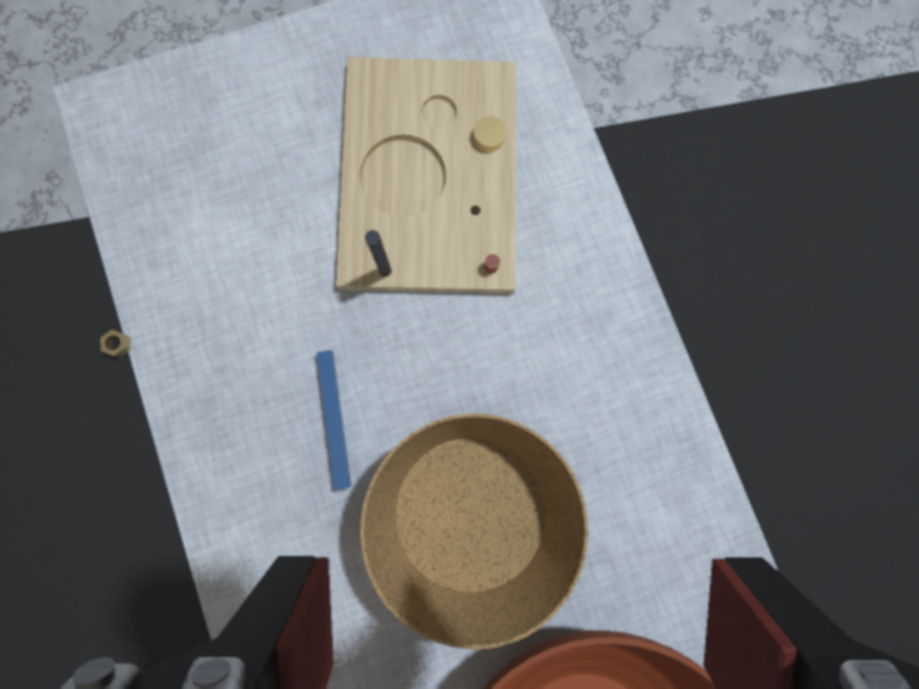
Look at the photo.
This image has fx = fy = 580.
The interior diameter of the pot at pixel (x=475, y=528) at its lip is 10 cm.
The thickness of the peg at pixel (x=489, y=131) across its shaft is 2 cm.
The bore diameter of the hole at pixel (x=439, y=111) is 2 cm.
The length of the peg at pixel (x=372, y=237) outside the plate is 6 cm.
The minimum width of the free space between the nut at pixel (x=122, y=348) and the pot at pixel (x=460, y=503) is 17 cm.
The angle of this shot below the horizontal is 82°.
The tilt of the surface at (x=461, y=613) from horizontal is 76°.
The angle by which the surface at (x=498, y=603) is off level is 75°.
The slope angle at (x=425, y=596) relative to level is 75°.
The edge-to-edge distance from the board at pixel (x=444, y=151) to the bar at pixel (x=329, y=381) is 4 cm.
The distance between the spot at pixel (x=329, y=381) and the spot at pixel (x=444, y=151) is 15 cm.
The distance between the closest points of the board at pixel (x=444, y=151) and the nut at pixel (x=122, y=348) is 12 cm.
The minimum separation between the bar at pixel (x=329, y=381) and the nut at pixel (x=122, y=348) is 11 cm.
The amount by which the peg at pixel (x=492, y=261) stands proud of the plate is 1 cm.
